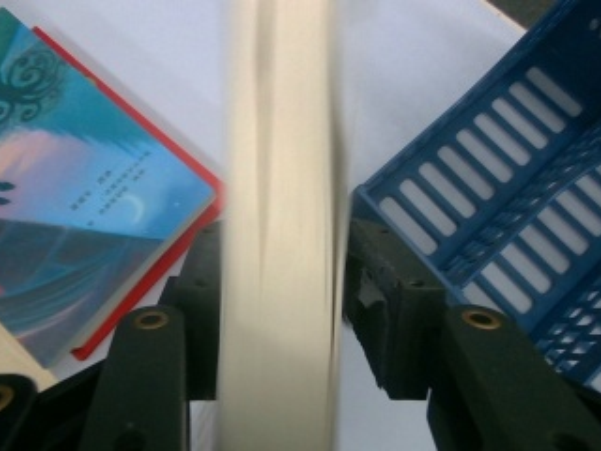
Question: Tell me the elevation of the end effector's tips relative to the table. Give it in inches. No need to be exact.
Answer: The tips are 9 in up.

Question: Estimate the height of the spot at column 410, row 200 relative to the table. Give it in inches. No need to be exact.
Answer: Its height is 0 in.

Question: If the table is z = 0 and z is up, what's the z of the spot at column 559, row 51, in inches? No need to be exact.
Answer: Its height is 1 in.

